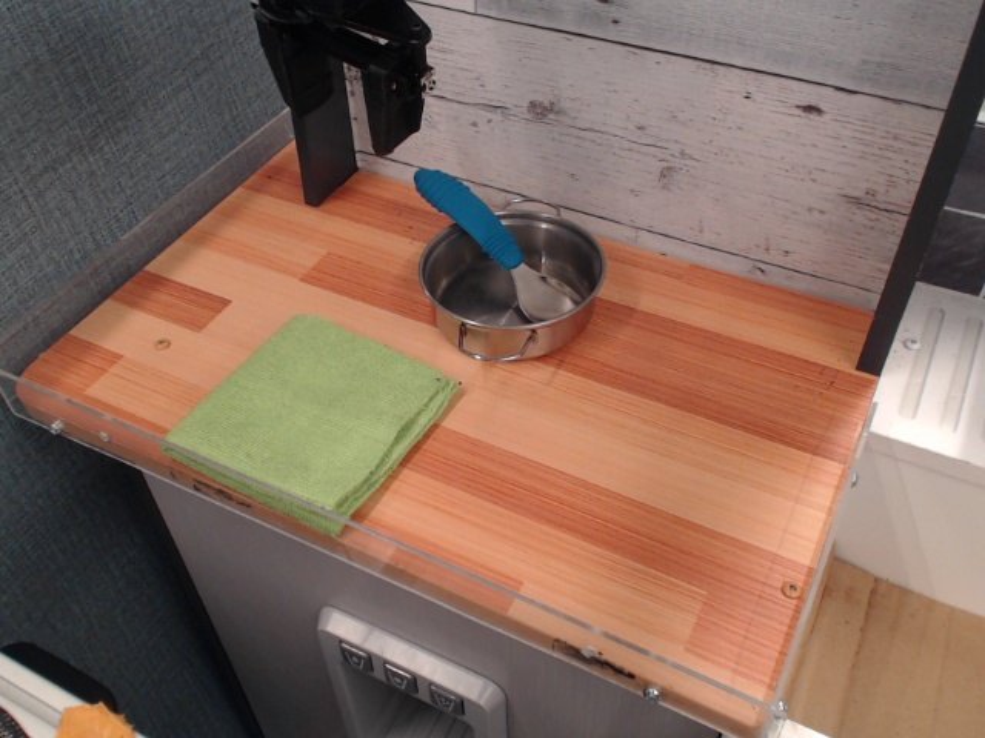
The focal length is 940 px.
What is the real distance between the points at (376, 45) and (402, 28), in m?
0.028
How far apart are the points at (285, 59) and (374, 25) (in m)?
0.064
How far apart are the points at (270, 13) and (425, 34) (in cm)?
8.7
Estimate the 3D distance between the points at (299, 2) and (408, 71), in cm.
5.6
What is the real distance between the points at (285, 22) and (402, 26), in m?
0.070
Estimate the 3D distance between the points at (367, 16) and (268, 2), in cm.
5.9
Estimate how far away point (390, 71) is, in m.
0.400
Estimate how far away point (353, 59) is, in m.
0.419
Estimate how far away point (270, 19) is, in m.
0.425
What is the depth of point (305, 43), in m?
0.432
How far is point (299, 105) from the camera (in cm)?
46.0
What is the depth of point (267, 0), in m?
0.427
